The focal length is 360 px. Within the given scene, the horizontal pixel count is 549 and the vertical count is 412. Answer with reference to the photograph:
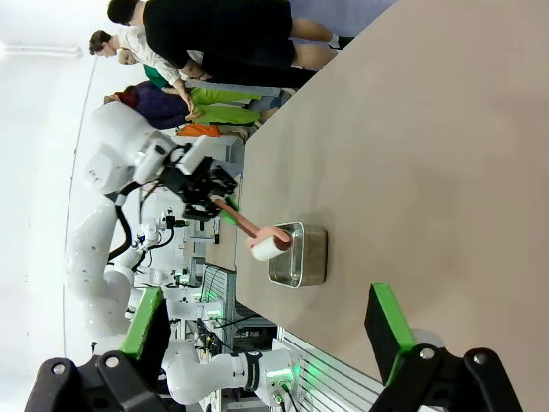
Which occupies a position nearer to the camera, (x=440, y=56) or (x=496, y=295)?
(x=496, y=295)

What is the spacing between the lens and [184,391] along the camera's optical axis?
90.0 centimetres

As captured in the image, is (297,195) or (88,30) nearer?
(297,195)

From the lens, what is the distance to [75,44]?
14.147 feet

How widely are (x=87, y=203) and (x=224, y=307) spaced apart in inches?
125.57

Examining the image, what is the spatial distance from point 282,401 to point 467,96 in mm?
977

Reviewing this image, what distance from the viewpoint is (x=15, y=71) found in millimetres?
4021

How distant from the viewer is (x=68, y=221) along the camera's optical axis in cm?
424.1

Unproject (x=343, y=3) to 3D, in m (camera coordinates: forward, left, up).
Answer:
(2.458, -0.540, 1.566)

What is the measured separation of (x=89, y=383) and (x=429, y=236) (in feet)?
1.391

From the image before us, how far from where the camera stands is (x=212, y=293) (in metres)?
2.520

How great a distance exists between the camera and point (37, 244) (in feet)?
13.200

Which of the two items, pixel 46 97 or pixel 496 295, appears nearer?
pixel 496 295

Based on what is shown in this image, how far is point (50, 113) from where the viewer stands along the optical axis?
4.236m

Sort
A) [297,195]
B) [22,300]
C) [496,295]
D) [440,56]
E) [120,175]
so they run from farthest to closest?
1. [22,300]
2. [297,195]
3. [120,175]
4. [440,56]
5. [496,295]

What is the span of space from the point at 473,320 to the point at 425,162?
0.697 ft

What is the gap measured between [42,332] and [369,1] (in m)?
5.145

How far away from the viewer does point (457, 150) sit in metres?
0.395

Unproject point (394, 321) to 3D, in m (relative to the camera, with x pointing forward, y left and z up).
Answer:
(0.112, -0.040, -0.039)

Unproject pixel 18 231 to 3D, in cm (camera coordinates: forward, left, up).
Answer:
(392.6, 338.5, -35.6)

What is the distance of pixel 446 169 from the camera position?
41.2 centimetres

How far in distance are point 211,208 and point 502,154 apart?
51.3 centimetres

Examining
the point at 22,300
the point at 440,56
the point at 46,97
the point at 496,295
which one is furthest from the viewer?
the point at 46,97
